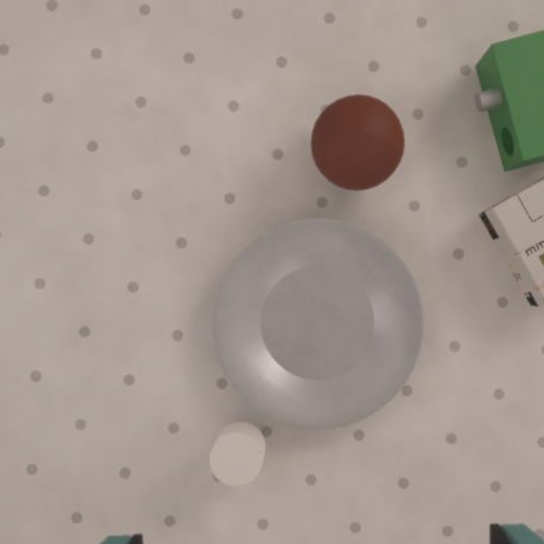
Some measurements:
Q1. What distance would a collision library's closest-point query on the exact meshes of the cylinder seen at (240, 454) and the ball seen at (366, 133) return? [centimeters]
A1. 17.4 cm.

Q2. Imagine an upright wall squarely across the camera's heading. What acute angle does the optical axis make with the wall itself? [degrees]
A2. 3 degrees.

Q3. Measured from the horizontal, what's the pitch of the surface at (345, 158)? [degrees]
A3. 36 degrees.

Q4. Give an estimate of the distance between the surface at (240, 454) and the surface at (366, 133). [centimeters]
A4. 21.9 cm.

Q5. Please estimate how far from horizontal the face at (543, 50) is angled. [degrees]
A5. 0 degrees.

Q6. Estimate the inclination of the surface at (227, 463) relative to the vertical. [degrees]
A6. 90 degrees.

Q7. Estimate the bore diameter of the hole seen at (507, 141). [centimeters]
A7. 2.0 cm.

